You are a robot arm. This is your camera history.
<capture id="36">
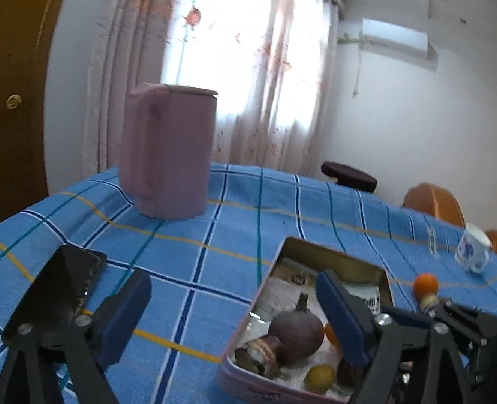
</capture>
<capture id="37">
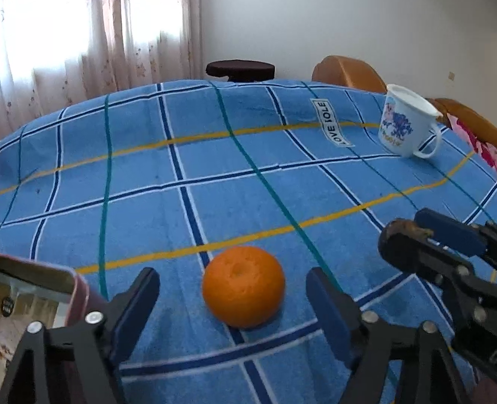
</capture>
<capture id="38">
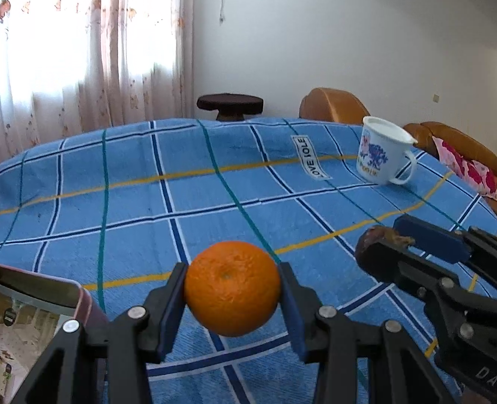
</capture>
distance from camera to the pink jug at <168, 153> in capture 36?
Approximately 317 millimeters.
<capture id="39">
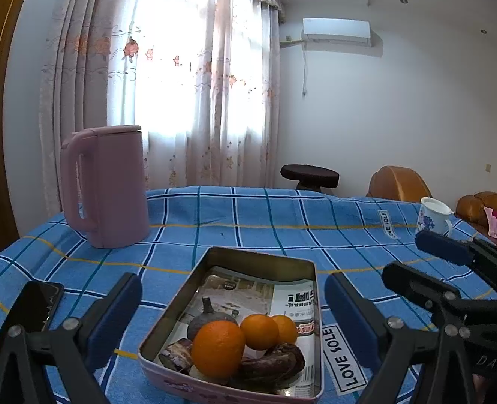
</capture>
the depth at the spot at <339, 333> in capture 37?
About 71 millimeters.
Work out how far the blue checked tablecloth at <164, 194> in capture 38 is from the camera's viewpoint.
Depth: 265 millimeters.
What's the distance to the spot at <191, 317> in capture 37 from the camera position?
122 millimeters.
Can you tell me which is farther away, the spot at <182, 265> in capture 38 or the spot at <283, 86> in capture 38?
Farther: the spot at <283, 86> in capture 38
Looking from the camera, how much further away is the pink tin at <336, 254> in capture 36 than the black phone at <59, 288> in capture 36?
113 millimeters, approximately.
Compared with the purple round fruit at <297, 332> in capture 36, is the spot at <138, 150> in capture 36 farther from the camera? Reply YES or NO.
YES
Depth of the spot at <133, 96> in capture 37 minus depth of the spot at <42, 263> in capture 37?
Depth difference is 175 millimeters.
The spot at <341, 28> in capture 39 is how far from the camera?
About 1850 millimeters from the camera.
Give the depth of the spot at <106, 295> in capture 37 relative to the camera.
The spot at <106, 295> in capture 37 sits about 123 millimeters away.
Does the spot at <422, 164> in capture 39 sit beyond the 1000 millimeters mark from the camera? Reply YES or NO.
YES
